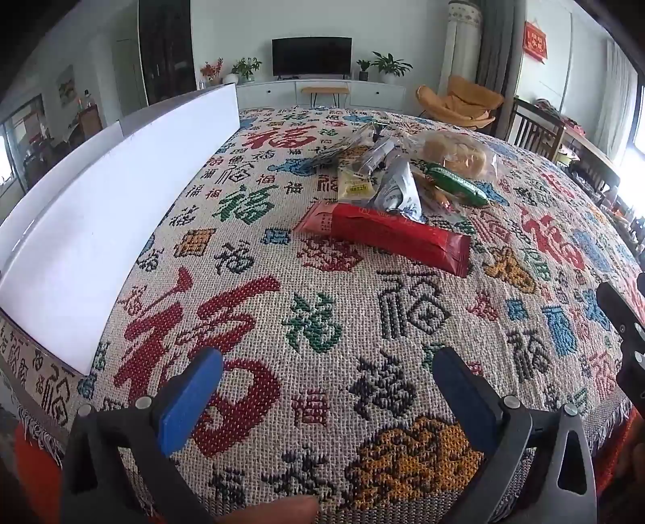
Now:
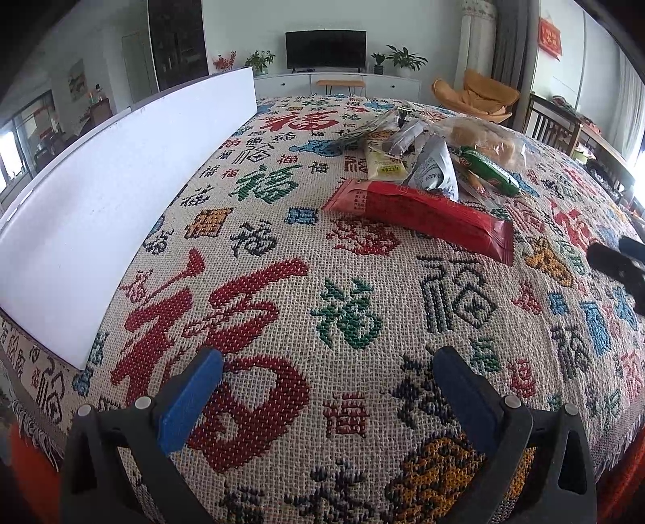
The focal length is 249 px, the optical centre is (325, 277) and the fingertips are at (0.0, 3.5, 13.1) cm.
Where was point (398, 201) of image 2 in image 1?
[359, 222]
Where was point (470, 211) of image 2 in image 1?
[426, 229]
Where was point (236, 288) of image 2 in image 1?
[219, 302]
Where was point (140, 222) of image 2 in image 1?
[133, 242]
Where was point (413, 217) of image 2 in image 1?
[373, 236]
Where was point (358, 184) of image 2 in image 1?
[326, 207]
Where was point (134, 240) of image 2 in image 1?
[129, 258]
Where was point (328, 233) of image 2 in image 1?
[298, 252]
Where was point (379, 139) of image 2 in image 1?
[352, 156]
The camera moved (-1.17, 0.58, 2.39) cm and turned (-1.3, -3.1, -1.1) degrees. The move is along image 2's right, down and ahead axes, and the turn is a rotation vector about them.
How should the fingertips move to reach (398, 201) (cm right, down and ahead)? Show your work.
Match in image 1: (359, 222)
Lens distortion: too large to triangulate
Depth ≈ 15.1 cm
Right of the camera ≈ 4.7 cm
Down from the camera ≈ -4.9 cm
Offset = (right, down, depth) - fingertips = (4.7, -4.9, 15.1) - (0.0, 3.5, 13.1) = (4.7, -8.4, 2.0) cm
Between the fingers? no
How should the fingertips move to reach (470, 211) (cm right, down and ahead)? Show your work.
Match in image 1: (426, 229)
Lens distortion: too large to triangulate
Depth ≈ 13.8 cm
Right of the camera ≈ 9.4 cm
Down from the camera ≈ -4.3 cm
Offset = (right, down, depth) - fingertips = (9.4, -4.3, 13.8) - (0.0, 3.5, 13.1) = (9.4, -7.8, 0.7) cm
Between the fingers? no
